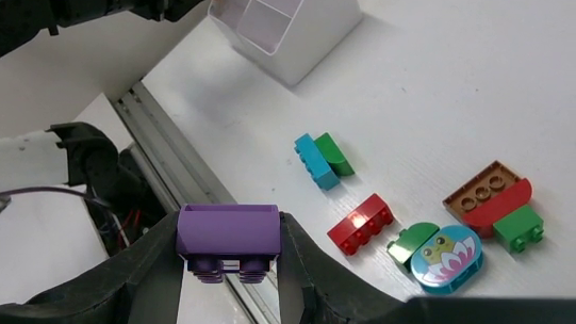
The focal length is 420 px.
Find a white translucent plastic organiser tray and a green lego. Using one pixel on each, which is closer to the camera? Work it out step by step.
White translucent plastic organiser tray: at (302, 6), depth: about 50.4 cm
Green lego: at (520, 227), depth: about 33.7 cm
Depths: 33.7 < 50.4
Answer: green lego
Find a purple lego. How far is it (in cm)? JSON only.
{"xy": [221, 240], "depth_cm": 12.4}
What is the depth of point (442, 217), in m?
0.401
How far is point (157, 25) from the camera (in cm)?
80.4
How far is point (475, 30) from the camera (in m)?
0.482
